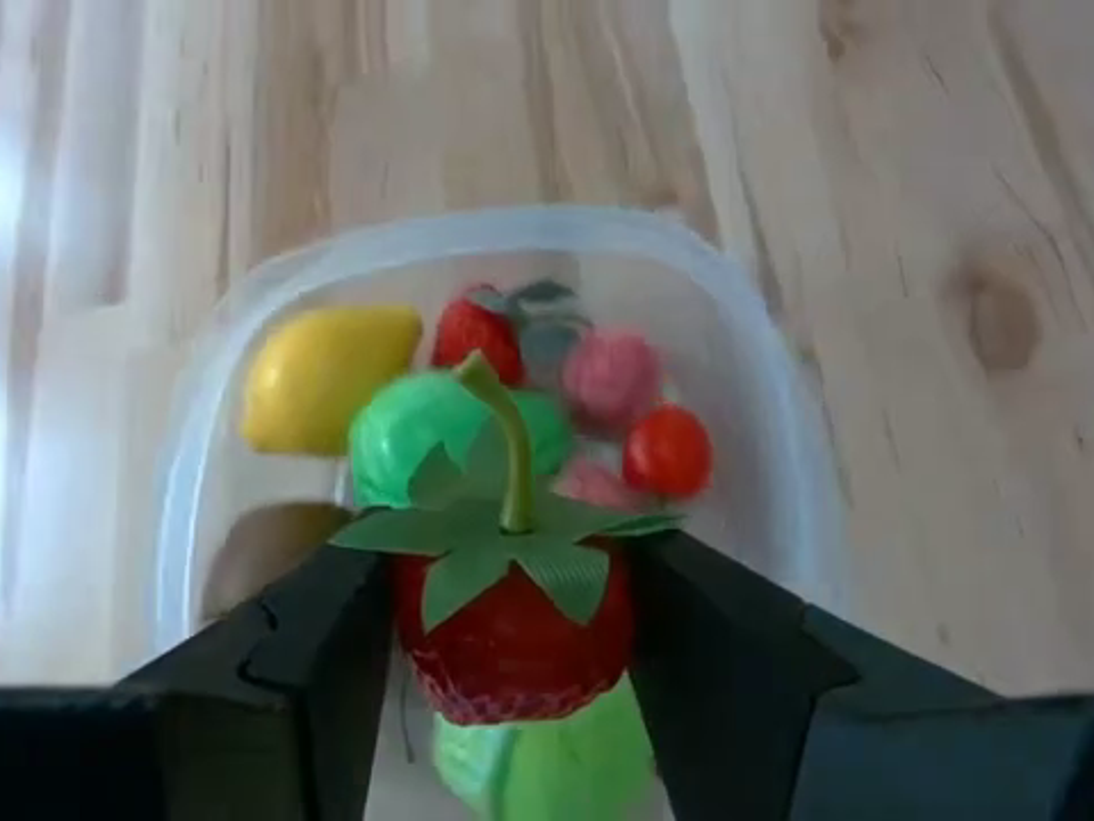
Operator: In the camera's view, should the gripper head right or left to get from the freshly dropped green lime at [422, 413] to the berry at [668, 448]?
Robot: Right
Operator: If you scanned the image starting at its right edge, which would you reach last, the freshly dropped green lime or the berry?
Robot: The freshly dropped green lime
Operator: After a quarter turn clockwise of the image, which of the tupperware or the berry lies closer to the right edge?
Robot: The tupperware
